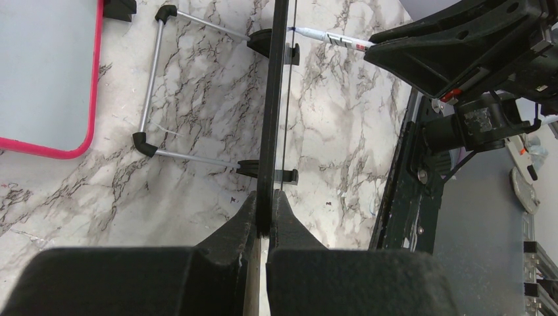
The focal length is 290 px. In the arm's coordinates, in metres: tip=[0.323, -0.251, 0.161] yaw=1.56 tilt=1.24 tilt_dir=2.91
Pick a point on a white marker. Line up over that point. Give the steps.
White marker: pixel (331, 39)
Spot straight below the gripper: (188, 220)
Gap right in the image ~ 0.089 m
Gap up in the image ~ 0.165 m
Image right, in the arm's axes = (cos(yaw), sin(yaw)) = (cos(1.56), sin(1.56)) = (0.011, 1.000)
Image up, in the arm's axes = (-sin(yaw), cos(yaw)) = (-1.000, 0.011)
Move = gap right * image right + gap up * image up = 0.089 * (0.011, 1.000) + 0.165 * (-1.000, 0.011) = (-0.164, 0.091) m
Target = tip + move = (0.323, -0.251) + (-0.164, 0.091) = (0.159, -0.160) m
Length of the move = sqrt((-0.164)**2 + 0.091**2) = 0.188 m
Lined up before moving (within 0.02 m)? 0.188 >= 0.02, so no
